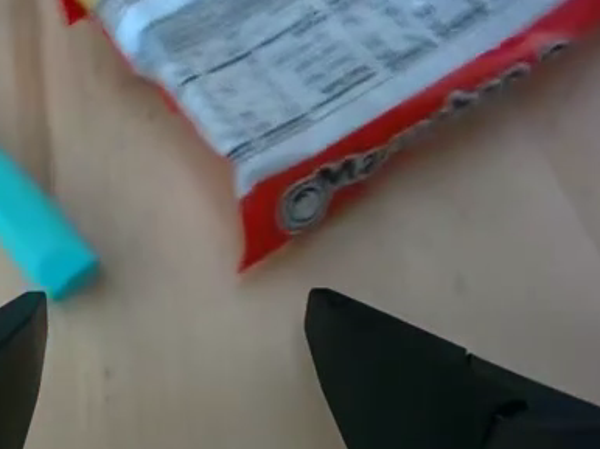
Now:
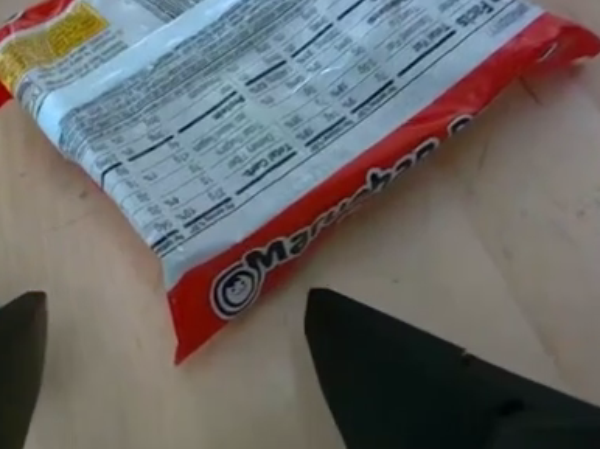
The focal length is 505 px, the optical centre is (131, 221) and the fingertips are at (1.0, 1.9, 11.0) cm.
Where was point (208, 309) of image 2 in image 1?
[274, 222]
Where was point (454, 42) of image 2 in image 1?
out of view
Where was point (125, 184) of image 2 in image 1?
[202, 95]
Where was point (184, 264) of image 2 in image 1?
[254, 175]
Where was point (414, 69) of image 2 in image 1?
out of view
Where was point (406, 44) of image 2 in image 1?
out of view
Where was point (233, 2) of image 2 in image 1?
out of view
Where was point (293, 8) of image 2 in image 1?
out of view
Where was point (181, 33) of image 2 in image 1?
out of view
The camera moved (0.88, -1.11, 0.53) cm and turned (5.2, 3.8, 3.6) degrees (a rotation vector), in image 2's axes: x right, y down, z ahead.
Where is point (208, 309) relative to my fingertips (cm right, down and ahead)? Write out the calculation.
Same point in image 1: (274, 222)
Lens distortion: small
With the camera's turn undone = (274, 222) rotated by (-5.2, -3.8, -3.6) degrees = (240, 260)
Disparity in y = 260 − 309 = -49 px
Pixels from centre = 260 − 221 = 39 px
Depth = (focal length × move down − pixels from centre × move ahead) / disparity = (505 × (-1.11) − 39 × 0.53) / (-49) = (-560.55 − 20.67) / (-49) = -581.22 / (-49) = 11.9 cm
Right of the camera = (x − centre x) × depth / focal length = (208 − 131) × 11.9 / 505 = 1.8 cm
Down from the camera = (y − centre y) × depth / focal length = (309 − 221) × 11.9 / 505 = 2.1 cm
From the fingertips = (right, down, depth) − fingertips = (1.8, 2.1, 11.9) − (1.0, 1.9, 11.0) = (0.8, 0.2, 0.9) cm
Between the fingers? maybe
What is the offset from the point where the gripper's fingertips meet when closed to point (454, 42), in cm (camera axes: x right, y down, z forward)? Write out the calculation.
Same point in image 1: out of view, so can't triangulate
Depth ≈ 12.2 cm
Right of the camera = (x − centre x) × depth / focal length = (454 − 131) × 12.2 / 505 = 7.8 cm
Down from the camera = (y − centre y) × depth / focal length = (42 − 221) × 12.2 / 505 = -4.3 cm
From the fingertips = (right, down, depth) − fingertips = (7.8, -4.3, 12.2) − (1.0, 1.9, 11.0) = (6.8, -6.2, 1.2) cm
Between the fingers? no
